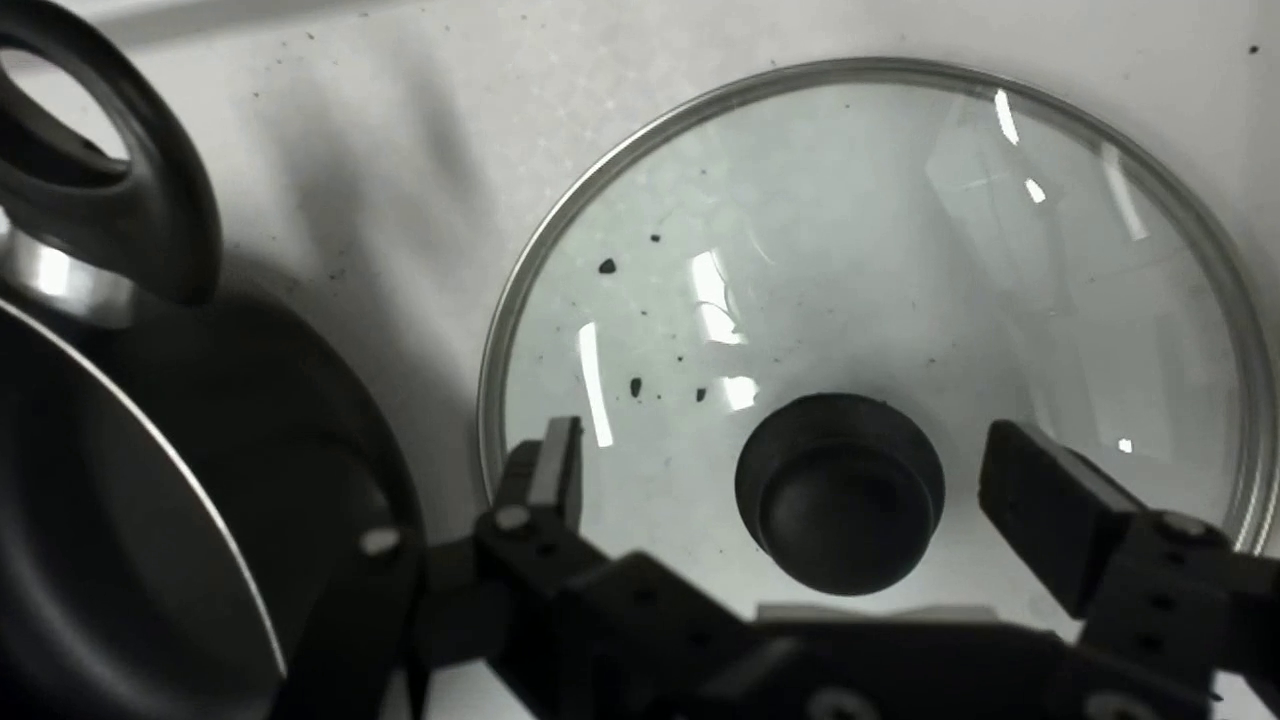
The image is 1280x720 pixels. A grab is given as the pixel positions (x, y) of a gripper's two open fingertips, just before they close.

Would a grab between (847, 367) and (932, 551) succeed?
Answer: Yes

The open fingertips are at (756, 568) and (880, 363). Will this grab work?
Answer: Yes

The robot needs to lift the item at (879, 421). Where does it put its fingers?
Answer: [[702, 480], [971, 469]]

